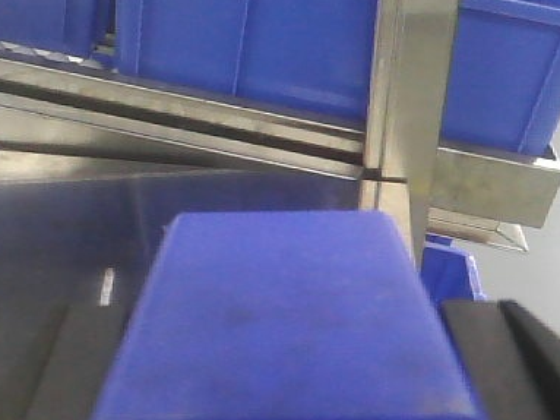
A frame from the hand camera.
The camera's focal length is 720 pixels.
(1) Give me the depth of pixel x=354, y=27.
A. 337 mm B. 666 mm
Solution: B
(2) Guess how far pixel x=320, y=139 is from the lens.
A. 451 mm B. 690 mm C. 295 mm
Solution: B
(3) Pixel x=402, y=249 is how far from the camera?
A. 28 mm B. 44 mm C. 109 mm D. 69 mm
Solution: C
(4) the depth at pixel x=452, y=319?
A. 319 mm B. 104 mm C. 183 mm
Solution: B
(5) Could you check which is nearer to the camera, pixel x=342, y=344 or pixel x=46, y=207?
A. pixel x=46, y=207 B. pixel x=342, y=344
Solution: B
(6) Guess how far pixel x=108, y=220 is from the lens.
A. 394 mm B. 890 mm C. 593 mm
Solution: C
